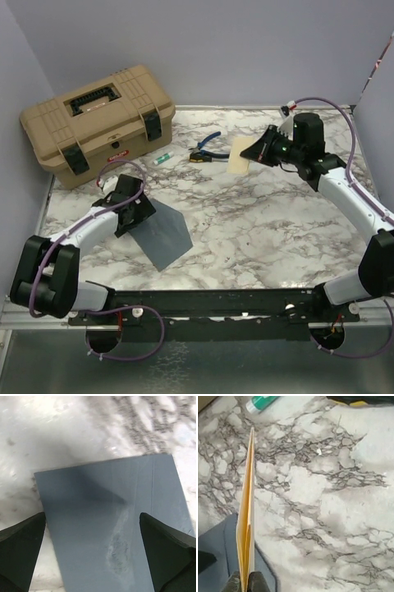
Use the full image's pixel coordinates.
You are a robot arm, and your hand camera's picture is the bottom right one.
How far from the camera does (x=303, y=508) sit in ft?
1.370

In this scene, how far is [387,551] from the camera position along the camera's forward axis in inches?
13.57

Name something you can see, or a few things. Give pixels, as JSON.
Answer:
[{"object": "letter", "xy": [246, 511]}]

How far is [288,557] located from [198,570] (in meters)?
0.121

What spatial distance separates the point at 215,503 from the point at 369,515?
0.251 meters

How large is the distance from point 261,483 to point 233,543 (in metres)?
0.092

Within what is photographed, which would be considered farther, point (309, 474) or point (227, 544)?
point (227, 544)

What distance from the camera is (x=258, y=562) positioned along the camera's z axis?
45.3 centimetres

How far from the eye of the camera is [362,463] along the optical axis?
374 millimetres

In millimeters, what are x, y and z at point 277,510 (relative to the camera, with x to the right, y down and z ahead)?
(-24, 20, 444)

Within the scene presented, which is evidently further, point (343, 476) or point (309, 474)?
point (309, 474)

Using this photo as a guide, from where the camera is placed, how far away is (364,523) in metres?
0.365

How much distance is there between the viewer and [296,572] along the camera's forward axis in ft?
1.352

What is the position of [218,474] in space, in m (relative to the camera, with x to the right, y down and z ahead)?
(-0.113, -0.028, 0.528)

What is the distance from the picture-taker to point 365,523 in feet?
1.194

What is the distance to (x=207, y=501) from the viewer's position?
1.767 feet

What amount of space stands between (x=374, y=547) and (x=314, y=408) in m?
0.173
